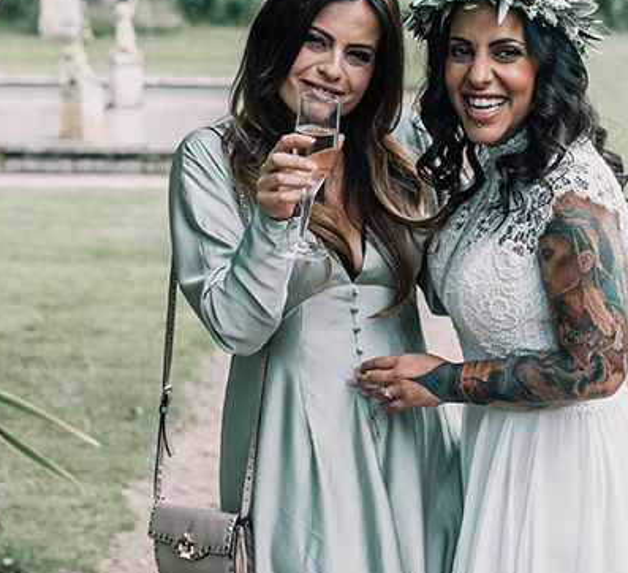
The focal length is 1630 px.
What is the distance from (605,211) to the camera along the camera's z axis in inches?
92.4

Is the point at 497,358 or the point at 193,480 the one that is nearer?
the point at 497,358

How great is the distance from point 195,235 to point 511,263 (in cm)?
49

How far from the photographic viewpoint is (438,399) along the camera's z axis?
96.2 inches

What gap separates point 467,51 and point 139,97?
12773 millimetres

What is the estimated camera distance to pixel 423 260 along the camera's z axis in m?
2.64

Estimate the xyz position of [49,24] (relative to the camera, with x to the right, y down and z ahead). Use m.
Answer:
(-3.83, -3.80, 23.61)

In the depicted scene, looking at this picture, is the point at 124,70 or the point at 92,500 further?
the point at 124,70

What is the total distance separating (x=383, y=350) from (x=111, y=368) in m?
4.70

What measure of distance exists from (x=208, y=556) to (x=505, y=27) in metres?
0.92

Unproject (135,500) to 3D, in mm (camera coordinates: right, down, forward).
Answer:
(-619, 742, 5647)

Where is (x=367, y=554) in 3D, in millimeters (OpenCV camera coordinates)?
(83, 412, 2498)

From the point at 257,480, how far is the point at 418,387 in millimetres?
301

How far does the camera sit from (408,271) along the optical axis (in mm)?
2598

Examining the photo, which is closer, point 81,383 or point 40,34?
point 81,383

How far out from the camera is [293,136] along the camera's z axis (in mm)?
2200

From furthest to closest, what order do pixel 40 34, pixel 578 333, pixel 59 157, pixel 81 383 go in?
pixel 40 34
pixel 59 157
pixel 81 383
pixel 578 333

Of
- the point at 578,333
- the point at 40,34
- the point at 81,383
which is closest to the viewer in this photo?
the point at 578,333

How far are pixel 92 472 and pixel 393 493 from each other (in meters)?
3.43

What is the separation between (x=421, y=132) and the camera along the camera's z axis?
2.74 metres

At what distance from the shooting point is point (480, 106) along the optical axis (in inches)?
94.5

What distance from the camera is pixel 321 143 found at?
221 cm

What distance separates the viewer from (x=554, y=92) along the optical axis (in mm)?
2415
